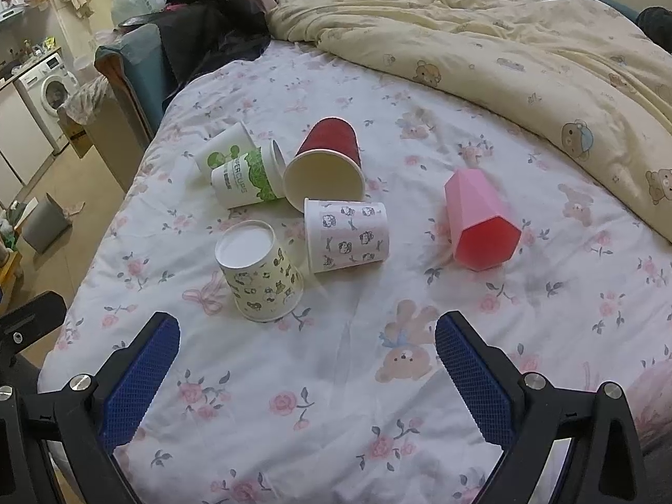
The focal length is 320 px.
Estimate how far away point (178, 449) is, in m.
0.195
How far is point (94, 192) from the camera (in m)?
1.440
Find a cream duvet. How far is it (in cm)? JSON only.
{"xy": [553, 51], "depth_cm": 45.8}
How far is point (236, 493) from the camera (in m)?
0.165
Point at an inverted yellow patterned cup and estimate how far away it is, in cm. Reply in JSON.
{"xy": [260, 272], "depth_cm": 25.3}
